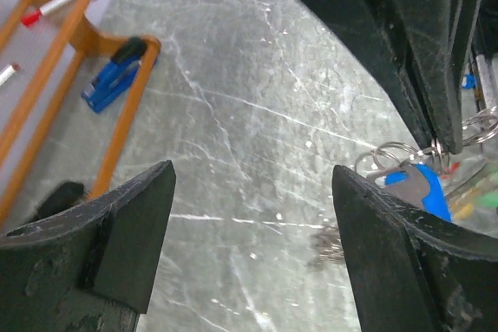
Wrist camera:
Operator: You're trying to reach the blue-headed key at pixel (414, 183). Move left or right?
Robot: Pretty sure it's right.
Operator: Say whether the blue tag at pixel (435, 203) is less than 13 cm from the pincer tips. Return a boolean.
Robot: True
